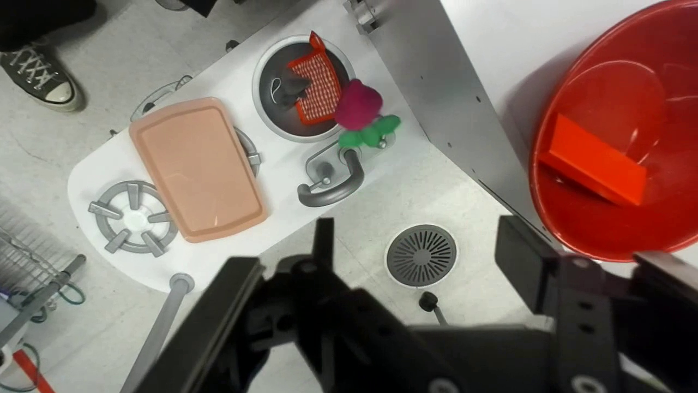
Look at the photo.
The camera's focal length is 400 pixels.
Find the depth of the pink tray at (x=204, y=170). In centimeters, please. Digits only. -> 63.6
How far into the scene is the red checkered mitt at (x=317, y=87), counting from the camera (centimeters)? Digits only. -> 64.2
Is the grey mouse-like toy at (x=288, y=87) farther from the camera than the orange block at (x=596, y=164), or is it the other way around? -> grey mouse-like toy
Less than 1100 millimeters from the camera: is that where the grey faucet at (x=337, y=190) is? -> yes
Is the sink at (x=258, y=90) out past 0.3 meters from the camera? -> yes
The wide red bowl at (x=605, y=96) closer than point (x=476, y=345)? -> no
